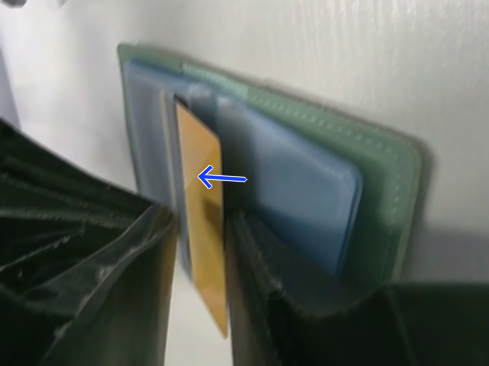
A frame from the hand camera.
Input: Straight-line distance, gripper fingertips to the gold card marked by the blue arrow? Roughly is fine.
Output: 14 mm
